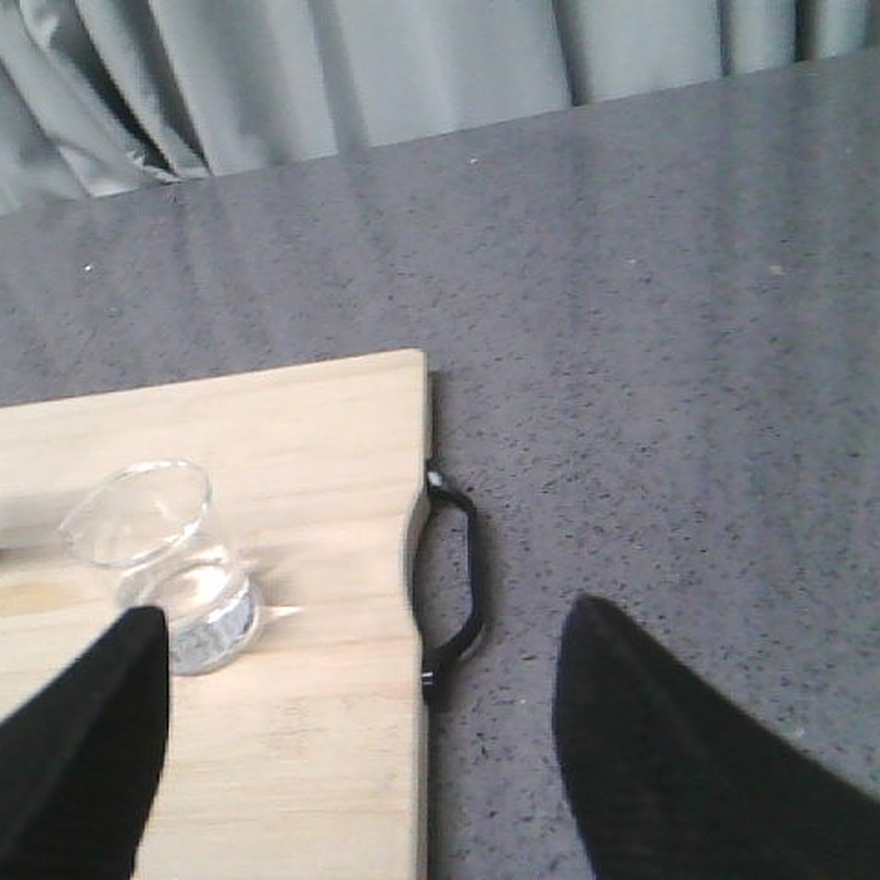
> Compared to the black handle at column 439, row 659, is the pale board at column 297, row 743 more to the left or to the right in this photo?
Left
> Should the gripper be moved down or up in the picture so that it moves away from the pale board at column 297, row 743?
Up
